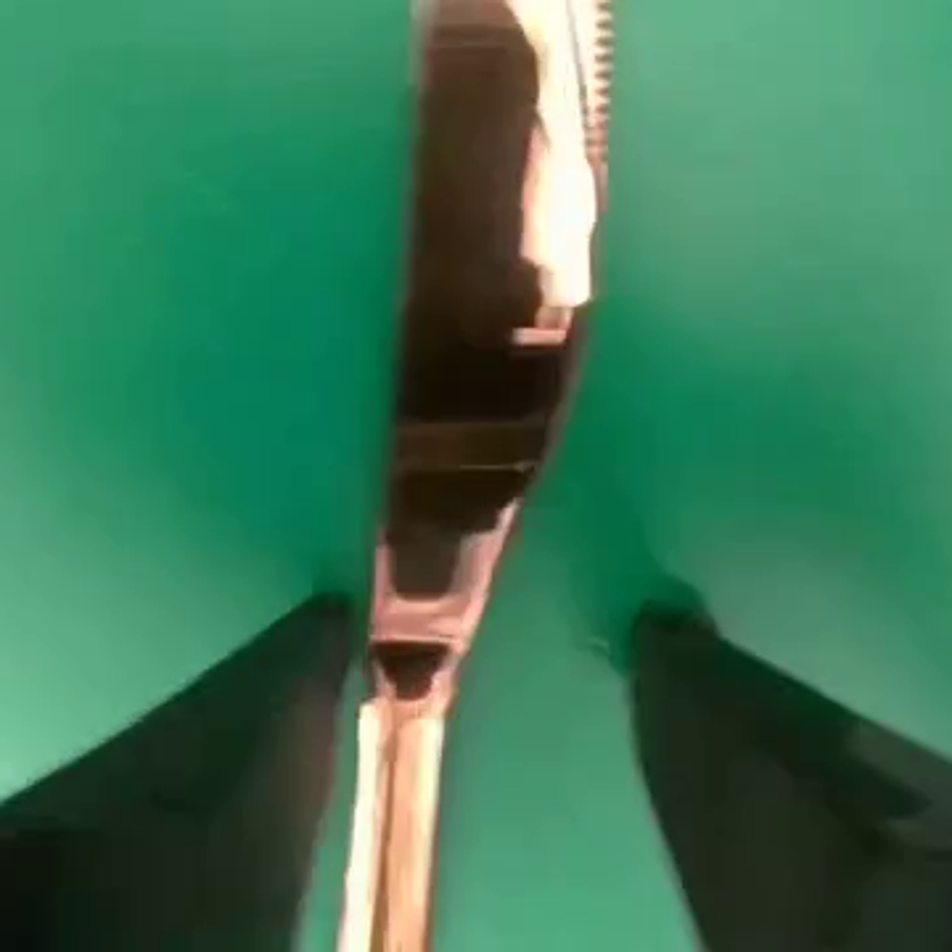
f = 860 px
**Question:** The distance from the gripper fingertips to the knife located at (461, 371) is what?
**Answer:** 0.034 metres.

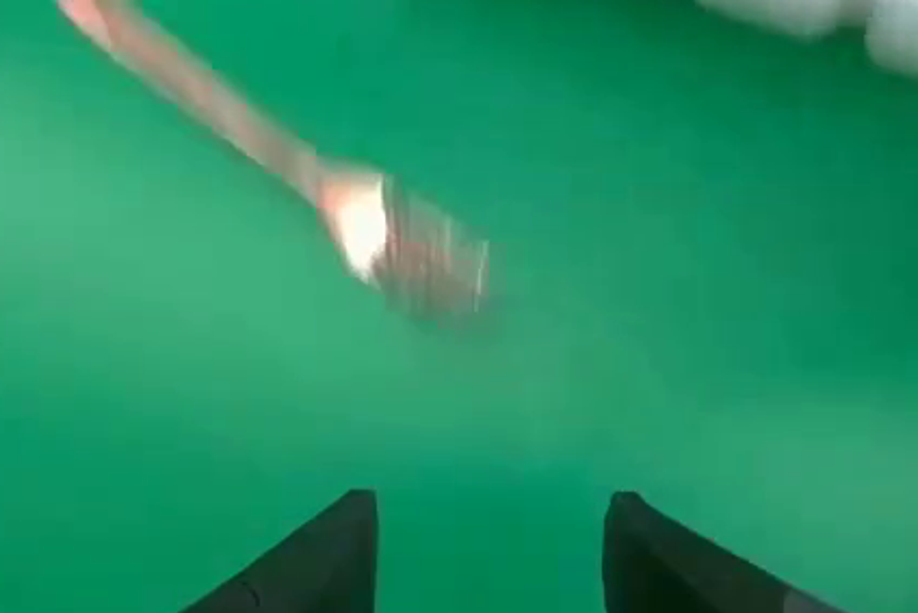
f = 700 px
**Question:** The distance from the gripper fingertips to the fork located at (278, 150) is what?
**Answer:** 0.191 metres.

